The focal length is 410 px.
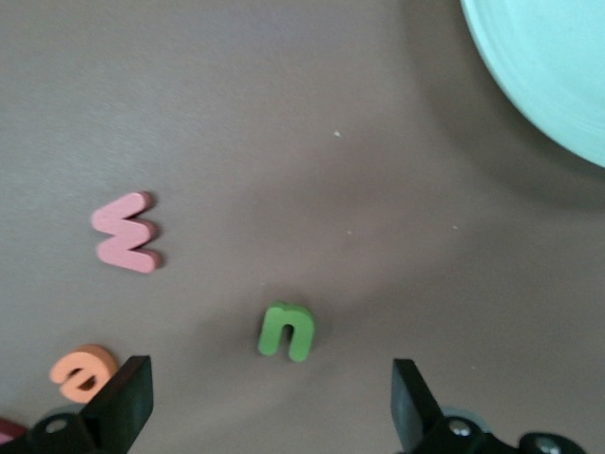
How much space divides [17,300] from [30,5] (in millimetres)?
131

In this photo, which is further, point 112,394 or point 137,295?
point 137,295

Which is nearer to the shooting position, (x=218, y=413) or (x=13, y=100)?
(x=13, y=100)

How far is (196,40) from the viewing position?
0.568 feet

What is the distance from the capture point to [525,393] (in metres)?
0.203

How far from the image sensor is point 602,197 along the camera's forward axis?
0.186 m

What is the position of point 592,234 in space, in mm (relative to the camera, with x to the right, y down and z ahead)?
(135, 4, 189)

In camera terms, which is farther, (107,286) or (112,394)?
(107,286)

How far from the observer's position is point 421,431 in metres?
0.115

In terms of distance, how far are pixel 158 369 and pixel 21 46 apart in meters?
0.157

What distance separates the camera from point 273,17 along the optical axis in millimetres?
172

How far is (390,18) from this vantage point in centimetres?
17.1

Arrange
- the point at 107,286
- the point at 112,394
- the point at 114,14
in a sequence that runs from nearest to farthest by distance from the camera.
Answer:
1. the point at 112,394
2. the point at 114,14
3. the point at 107,286

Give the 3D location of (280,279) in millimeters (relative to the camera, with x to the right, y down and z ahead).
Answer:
(-10, 24, 191)

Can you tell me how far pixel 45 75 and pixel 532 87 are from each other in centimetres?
20.6

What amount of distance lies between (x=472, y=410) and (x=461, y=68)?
164 mm

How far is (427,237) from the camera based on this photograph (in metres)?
0.189

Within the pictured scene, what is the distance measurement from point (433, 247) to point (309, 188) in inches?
2.50

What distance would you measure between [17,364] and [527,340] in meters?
0.247

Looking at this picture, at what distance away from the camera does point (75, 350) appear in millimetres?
194

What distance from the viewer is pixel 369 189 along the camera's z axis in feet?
0.606

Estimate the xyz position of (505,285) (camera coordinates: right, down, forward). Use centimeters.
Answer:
(9.6, 2.8, 19.3)

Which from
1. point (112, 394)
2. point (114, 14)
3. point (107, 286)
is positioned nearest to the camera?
point (112, 394)
